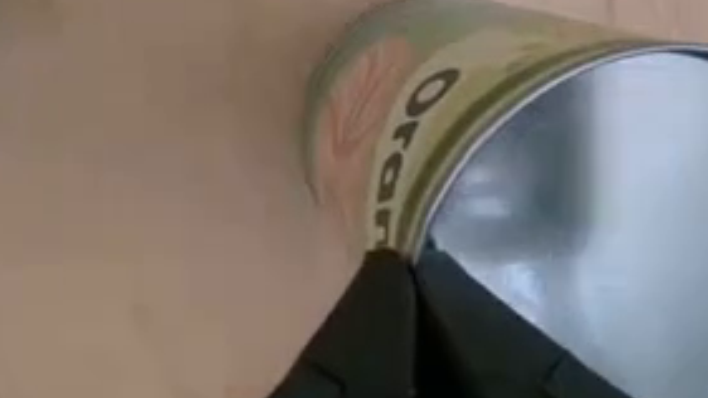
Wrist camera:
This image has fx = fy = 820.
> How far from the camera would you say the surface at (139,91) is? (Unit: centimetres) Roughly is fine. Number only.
21
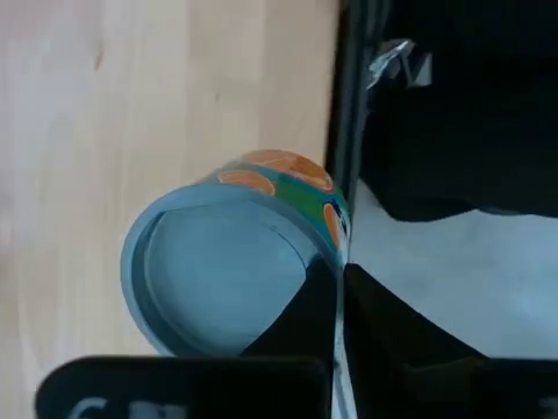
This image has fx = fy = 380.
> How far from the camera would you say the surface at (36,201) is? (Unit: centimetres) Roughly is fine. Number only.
22
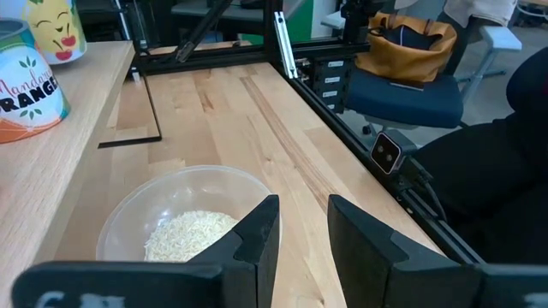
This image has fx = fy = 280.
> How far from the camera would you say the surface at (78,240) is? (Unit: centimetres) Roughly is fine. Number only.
32
